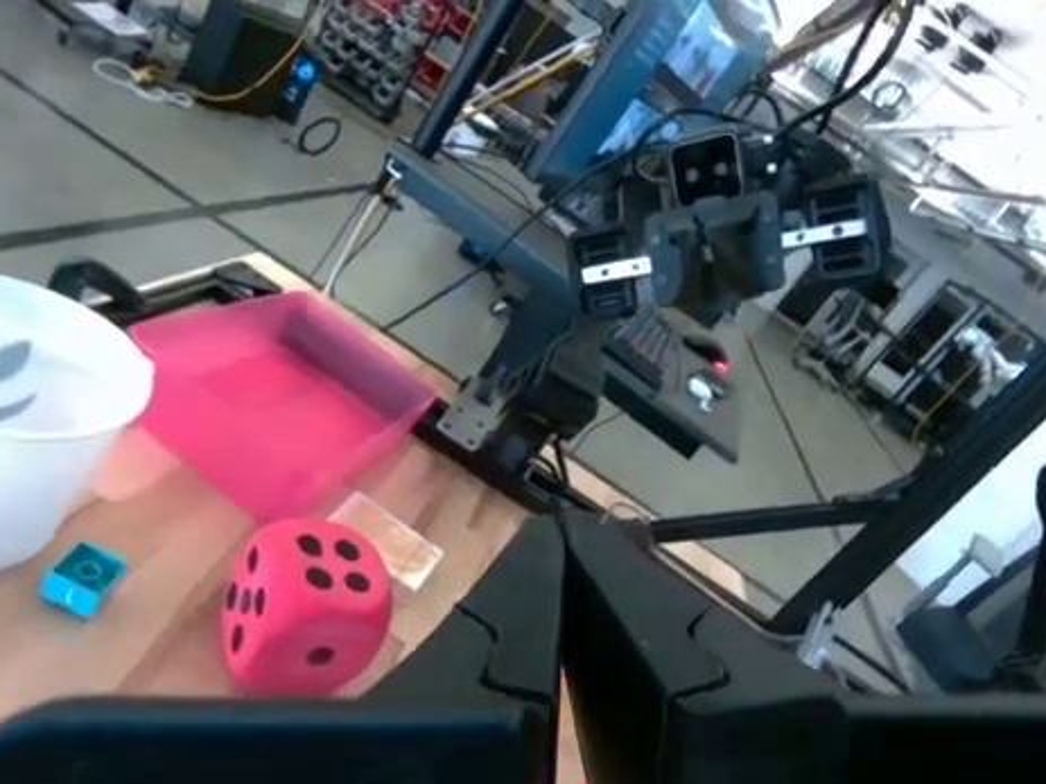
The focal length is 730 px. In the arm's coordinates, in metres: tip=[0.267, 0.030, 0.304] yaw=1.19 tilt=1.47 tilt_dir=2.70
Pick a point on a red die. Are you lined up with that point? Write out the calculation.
Red die: pixel (310, 590)
Going straight down, the gripper lands: below the picture
Offset right in the picture ≈ 0.010 m
Offset up in the picture ≈ 0.237 m
Picture right, in the arm's axes = (cos(yaw), sin(yaw)) = (cos(1.19), sin(1.19)) = (0.372, 0.928)
Picture up, in the arm's axes = (-sin(yaw), cos(yaw)) = (-0.928, 0.372)
Move = offset right · picture right + offset up · picture up = 0.010 · (0.372, 0.928) + 0.237 · (-0.928, 0.372) = (-0.216, 0.097) m
New position = tip + move = (0.267, 0.030) + (-0.216, 0.097) = (0.051, 0.127) m
Distance to move = √((-0.216)² + 0.097²) = 0.237 m
Lined up (within 0.02 m)? 0.237 ≥ 0.02, so no
